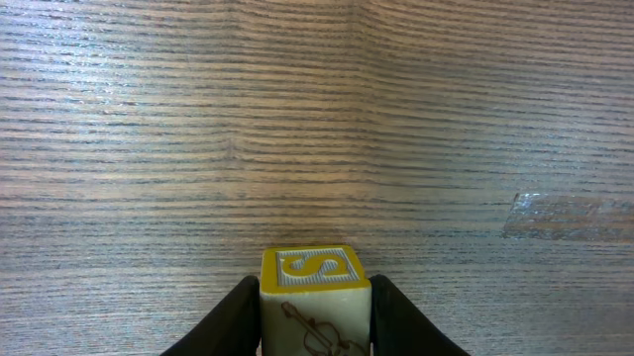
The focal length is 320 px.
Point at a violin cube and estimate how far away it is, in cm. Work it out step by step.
Pixel: (315, 288)
Edge pixels: (261, 300), (370, 300)
Size in pixels = 370 - 261 = 109 px
True size ≈ 2.8 cm
Distance from the camera = focal length * true size / size in pixels = 320 * 2.8 / 109 = 8.2 cm
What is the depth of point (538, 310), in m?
0.128
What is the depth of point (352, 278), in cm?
8.8
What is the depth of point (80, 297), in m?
0.105
